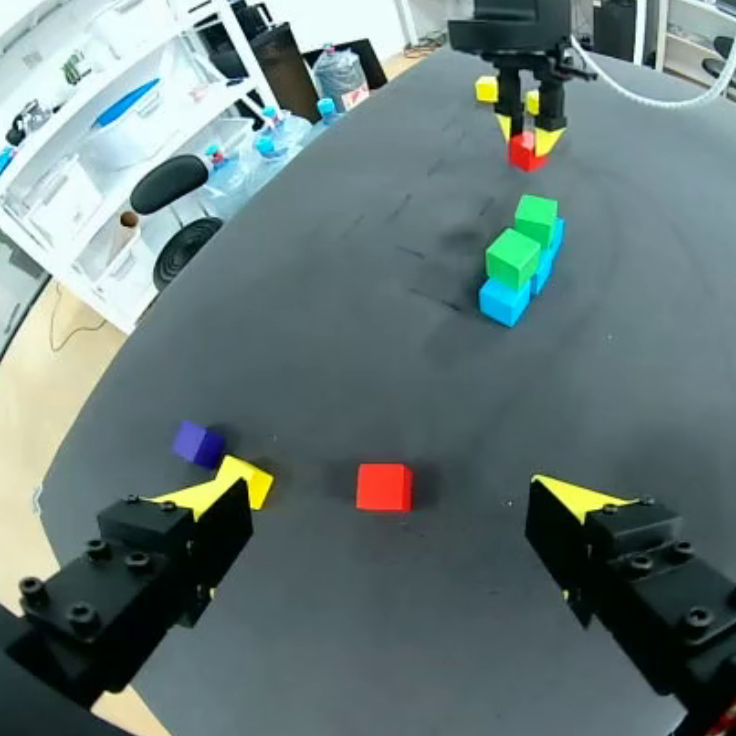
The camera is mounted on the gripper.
To place the purple cube near x=199, y=446 at the yellow cube near x=484, y=86, the robot would have to move it horizontally to the right in the image.
Vertical direction in the photo, the green cube near x=512, y=254 to the red cube near x=382, y=483: down.
For the purple cube near x=199, y=446 to get to the green cube near x=512, y=254, it must be dragged across the image to the right.
Horizontal move in the image needed to bring the red cube near x=382, y=483 to the green cube near x=512, y=254: right.
